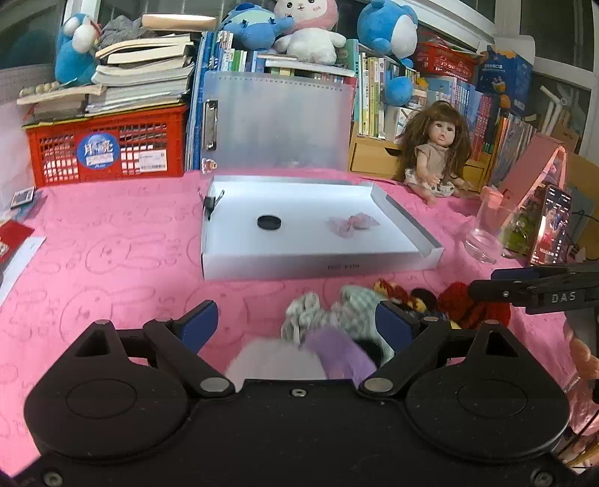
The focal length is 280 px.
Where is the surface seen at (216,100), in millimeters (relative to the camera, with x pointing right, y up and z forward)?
(-153, 254, 467)

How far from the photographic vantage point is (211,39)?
16.30 inches

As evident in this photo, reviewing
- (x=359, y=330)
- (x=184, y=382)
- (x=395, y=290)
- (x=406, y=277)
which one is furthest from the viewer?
(x=406, y=277)

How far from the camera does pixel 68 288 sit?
223 mm

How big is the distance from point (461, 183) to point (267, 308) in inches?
23.58

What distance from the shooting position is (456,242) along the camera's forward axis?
0.425m

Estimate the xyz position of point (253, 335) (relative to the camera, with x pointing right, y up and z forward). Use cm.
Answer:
(-3.8, -8.6, 22.8)

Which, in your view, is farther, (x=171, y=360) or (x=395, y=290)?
(x=395, y=290)

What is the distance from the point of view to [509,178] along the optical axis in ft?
1.488

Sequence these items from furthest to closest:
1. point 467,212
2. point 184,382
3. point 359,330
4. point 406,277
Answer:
point 467,212 → point 406,277 → point 359,330 → point 184,382

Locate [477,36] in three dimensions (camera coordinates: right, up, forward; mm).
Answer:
(657, 729, 660)

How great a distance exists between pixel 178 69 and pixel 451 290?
0.546m

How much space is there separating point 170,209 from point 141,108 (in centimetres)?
21.8

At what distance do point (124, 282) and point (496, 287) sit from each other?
358mm

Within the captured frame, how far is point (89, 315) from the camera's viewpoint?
204mm

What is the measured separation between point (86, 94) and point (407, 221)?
0.634 meters

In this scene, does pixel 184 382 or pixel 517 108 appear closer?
pixel 184 382

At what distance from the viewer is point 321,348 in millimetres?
144

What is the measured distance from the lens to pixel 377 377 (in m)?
0.062

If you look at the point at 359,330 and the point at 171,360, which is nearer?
the point at 171,360

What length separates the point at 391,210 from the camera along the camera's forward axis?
0.456 metres

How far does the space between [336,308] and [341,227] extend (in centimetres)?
21.0

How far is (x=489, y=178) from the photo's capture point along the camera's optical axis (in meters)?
0.731
